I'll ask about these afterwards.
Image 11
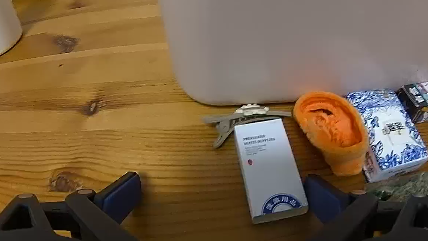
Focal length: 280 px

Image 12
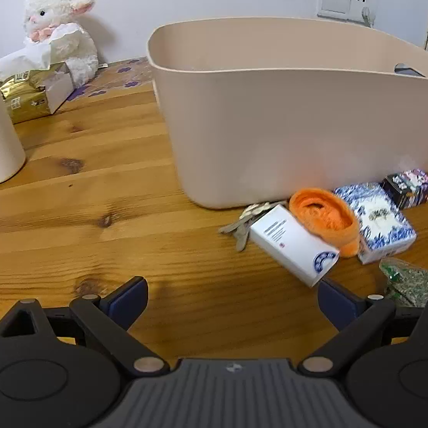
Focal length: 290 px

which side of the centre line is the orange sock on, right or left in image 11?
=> right
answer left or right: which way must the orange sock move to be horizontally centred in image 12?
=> left
